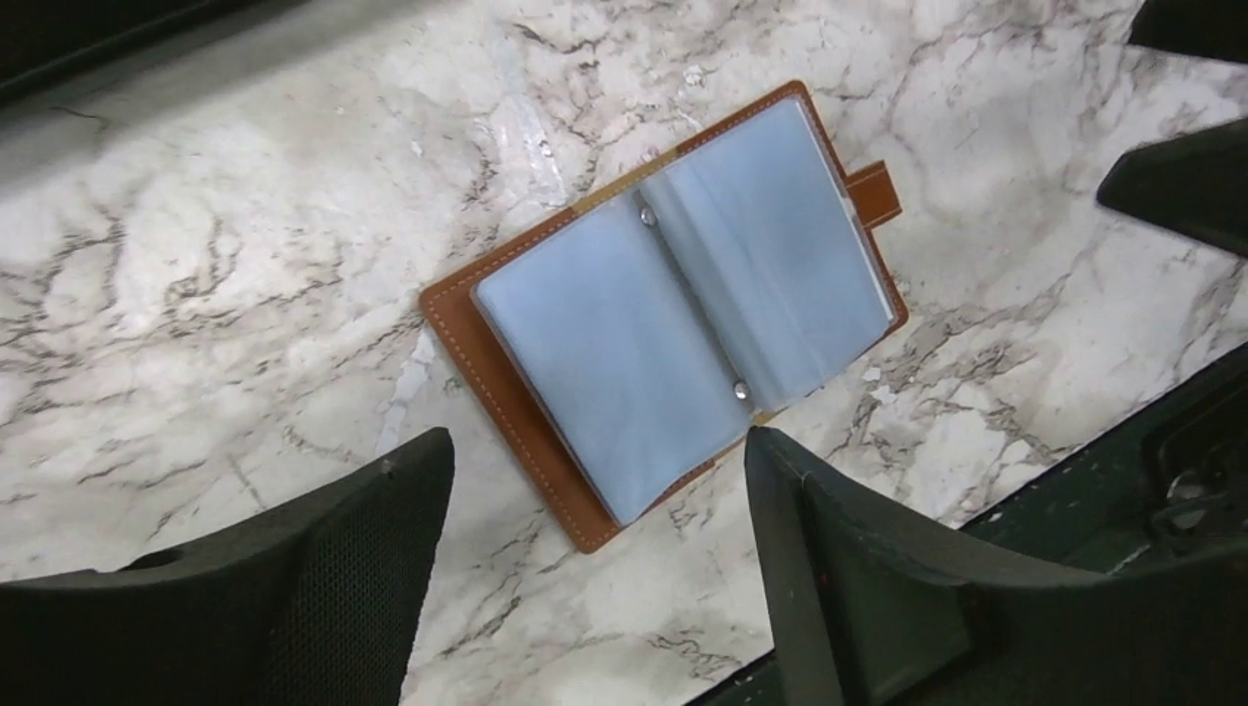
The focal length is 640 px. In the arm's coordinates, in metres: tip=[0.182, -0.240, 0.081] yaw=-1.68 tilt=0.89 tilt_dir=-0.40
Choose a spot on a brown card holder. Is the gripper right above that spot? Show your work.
Brown card holder: at (492, 375)
Where the gripper would land: (545, 412)
Offset right in the picture ~ -0.016 m
Offset up in the picture ~ 0.012 m
Picture right, in the arm's axes = (cos(yaw), sin(yaw)) = (cos(-1.68), sin(-1.68)) = (-0.109, -0.994)
Picture up, in the arm's axes = (-sin(yaw), cos(yaw)) = (0.994, -0.109)
Move = offset right * picture right + offset up * picture up = -0.016 * (-0.109, -0.994) + 0.012 * (0.994, -0.109) = (0.014, 0.015) m
New position = tip + move = (0.182, -0.240) + (0.014, 0.015) = (0.196, -0.225) m
Distance to move = sqrt(0.014**2 + 0.015**2) = 0.021 m
Lined up (within 0.02 m)? 0.021 >= 0.02, so no
